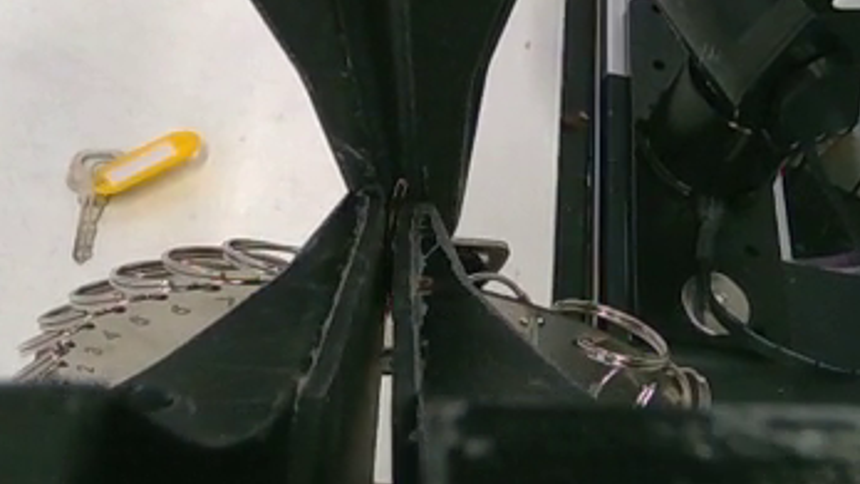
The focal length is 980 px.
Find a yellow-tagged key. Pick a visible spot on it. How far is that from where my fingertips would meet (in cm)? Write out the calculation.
Where the fingertips would meet: pixel (390, 220), depth ≈ 14.9 cm
Yellow-tagged key: pixel (177, 147), depth ≈ 41.5 cm
Ahead = object depth - fingertip depth = 41.5 - 14.9 = 26.6 cm
Right of the fingertips ≈ -10.0 cm
Down from the fingertips ≈ 0.0 cm
Total distance = √(ahead² + right² + down²) = √(26.6² + (-10.0)² + 0.0²) = 28.4 cm
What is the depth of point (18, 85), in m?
0.44
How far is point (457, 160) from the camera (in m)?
0.14
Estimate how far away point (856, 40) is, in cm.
34.9
